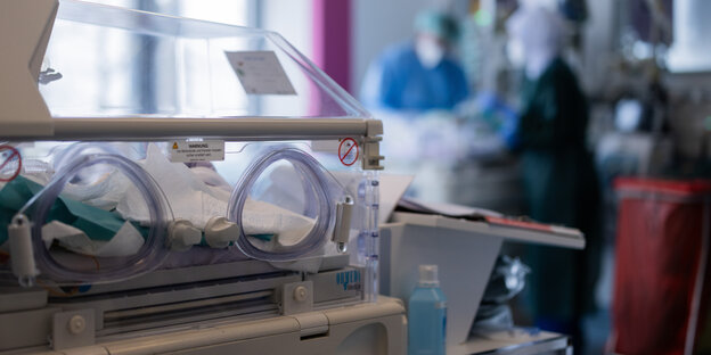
Question: With the gripper opened to 0.0099 metres, will the incubator hinge at pixel <22, 250> fit between the fingers?
Answer: no

Question: Need depth of the warning label sticker at pixel <197, 150> from the camera. Report lengths in metres. A rough figure will do.
Answer: about 1.5 metres

